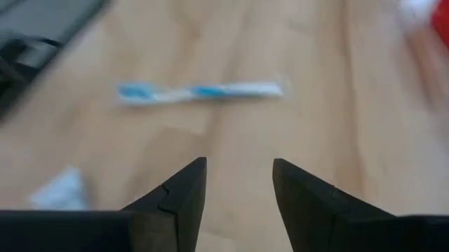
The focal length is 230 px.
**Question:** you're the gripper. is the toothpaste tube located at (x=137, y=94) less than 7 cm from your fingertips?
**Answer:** Nope

